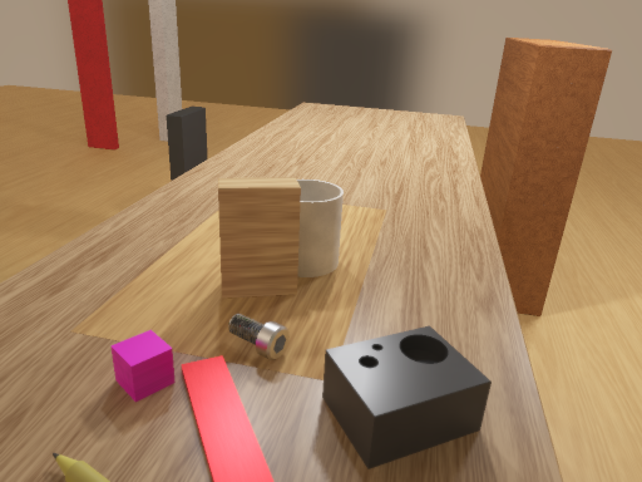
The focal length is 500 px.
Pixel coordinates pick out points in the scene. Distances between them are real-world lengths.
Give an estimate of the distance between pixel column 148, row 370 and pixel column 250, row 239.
About 170 mm
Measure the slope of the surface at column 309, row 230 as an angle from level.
About 90°
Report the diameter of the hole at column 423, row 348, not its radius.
About 38 mm
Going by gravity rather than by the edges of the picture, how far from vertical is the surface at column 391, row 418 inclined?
About 1°
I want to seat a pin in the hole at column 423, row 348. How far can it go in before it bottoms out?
About 15 mm
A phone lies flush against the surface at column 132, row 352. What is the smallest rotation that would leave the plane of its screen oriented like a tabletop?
About 0°
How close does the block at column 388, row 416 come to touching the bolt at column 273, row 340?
About 57 mm
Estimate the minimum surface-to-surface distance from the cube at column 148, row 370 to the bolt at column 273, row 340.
About 64 mm
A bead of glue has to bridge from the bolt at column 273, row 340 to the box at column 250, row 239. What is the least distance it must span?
About 64 mm
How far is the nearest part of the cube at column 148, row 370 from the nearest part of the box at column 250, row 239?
About 116 mm
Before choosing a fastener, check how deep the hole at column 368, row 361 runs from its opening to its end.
About 10 mm
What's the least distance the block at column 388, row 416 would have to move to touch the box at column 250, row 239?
About 155 mm
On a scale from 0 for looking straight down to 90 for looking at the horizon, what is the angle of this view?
About 66°
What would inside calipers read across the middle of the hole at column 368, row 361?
About 15 mm
